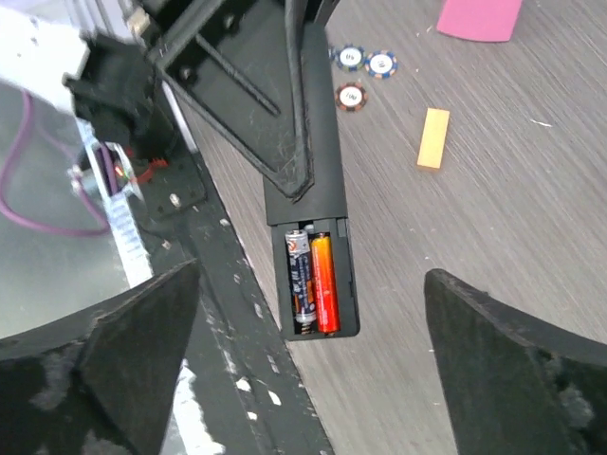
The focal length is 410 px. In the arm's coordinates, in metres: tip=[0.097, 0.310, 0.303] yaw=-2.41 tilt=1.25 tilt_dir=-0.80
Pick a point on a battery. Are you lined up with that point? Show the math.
Battery: pixel (320, 245)
Going straight down, the gripper lands at: (321, 297)
Gap right in the picture ≈ 0.000 m
Gap up in the picture ≈ 0.022 m
Picture right, in the arm's axes = (cos(yaw), sin(yaw)) = (cos(-2.41), sin(-2.41)) = (-0.744, -0.668)
Picture up, in the arm's axes = (-sin(yaw), cos(yaw)) = (0.668, -0.744)
Move = gap right * picture right + gap up * picture up = 0.000 * (-0.744, -0.668) + 0.022 * (0.668, -0.744) = (0.015, -0.016) m
New position = tip + move = (0.097, 0.310) + (0.015, -0.016) = (0.112, 0.294) m
Length of the move = sqrt(0.015^2 + (-0.016)^2) = 0.022 m
Lined up (within 0.02 m)? 0.022 >= 0.02, so no
